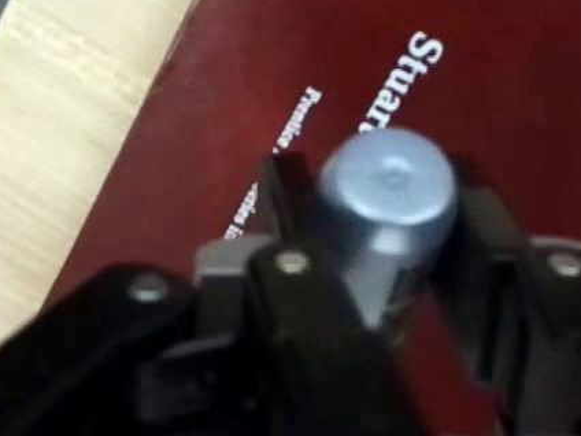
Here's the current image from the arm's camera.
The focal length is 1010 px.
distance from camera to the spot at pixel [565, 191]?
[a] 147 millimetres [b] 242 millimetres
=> [b]
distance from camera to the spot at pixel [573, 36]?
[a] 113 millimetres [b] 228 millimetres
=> [b]
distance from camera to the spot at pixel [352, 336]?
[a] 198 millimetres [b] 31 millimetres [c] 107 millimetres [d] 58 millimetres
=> [c]
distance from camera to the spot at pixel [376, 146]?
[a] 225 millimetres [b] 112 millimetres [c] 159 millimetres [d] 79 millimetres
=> [c]
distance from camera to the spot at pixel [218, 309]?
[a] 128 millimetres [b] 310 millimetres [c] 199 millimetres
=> [a]
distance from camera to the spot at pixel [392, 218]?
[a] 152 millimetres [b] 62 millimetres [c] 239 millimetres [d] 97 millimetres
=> [a]
